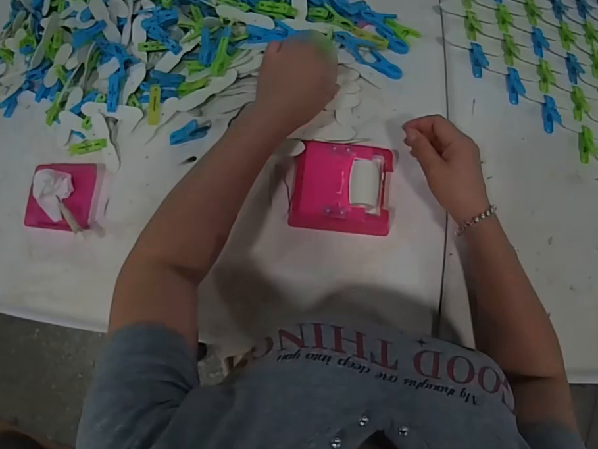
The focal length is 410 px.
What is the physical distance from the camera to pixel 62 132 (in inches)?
19.67

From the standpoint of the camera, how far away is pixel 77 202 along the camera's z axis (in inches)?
19.07

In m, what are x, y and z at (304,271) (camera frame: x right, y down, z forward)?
(0.006, 0.054, 0.458)

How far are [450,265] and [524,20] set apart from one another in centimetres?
41.3

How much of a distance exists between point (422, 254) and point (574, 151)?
274 millimetres

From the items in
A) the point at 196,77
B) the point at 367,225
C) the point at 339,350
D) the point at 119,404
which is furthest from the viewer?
the point at 196,77

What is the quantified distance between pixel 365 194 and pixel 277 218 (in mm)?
107

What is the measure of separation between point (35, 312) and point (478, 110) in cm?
65.5

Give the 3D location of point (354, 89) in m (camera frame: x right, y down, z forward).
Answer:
(0.073, -0.176, 0.503)

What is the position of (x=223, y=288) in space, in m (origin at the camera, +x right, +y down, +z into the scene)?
(-0.087, 0.073, 0.457)

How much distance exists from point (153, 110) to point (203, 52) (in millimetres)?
100

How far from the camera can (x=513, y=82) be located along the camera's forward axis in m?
0.462

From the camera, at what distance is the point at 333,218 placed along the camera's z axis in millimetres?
439

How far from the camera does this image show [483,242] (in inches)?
15.01

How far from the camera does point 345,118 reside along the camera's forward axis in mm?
496

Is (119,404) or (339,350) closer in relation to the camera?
(119,404)

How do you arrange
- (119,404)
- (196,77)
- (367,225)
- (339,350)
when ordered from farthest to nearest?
(196,77)
(367,225)
(339,350)
(119,404)

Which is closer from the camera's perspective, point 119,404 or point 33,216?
point 119,404

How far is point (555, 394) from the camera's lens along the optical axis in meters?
0.314

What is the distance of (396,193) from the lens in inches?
18.72

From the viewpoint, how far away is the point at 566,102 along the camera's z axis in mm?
472

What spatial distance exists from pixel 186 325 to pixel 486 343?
310 mm
